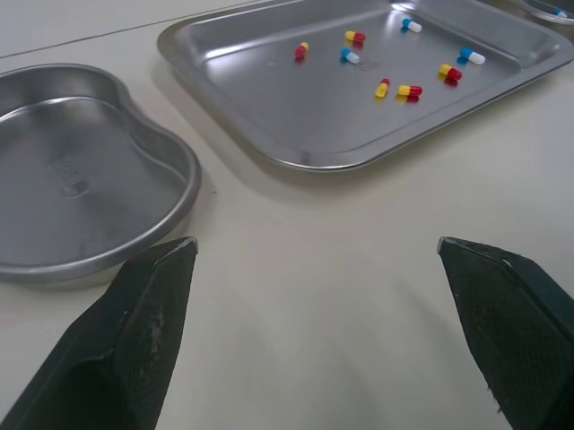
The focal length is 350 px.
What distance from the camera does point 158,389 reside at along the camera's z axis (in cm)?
7.0

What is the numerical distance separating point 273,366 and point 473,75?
0.951 ft

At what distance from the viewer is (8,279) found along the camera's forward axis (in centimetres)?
13.1

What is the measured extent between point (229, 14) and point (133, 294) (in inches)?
11.81

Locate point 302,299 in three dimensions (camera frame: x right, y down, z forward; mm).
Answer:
(6, 37, 155)

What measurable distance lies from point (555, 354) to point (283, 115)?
0.208m

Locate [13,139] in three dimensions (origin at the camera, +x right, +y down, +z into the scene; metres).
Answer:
(-0.167, -0.047, 0.211)

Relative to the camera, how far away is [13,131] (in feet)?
0.707

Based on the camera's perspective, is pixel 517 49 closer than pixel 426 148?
No

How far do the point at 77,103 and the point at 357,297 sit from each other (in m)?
0.221

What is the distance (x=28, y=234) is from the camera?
0.550 feet

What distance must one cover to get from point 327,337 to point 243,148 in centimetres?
12.5

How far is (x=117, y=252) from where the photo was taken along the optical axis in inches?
5.48

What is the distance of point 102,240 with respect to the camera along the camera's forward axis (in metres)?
0.168

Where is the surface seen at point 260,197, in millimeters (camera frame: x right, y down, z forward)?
(-16, -10, 191)

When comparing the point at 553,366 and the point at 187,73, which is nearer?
the point at 553,366

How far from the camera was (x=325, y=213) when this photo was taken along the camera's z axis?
0.611ft

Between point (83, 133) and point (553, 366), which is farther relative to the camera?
point (83, 133)

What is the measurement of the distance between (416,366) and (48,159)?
221 mm

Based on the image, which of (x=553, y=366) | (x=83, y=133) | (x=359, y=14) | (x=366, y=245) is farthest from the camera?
(x=359, y=14)

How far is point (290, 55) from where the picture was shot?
11.93 inches

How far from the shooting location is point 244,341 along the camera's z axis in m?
0.140

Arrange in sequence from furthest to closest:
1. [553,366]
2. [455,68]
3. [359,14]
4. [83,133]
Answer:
[359,14], [455,68], [83,133], [553,366]
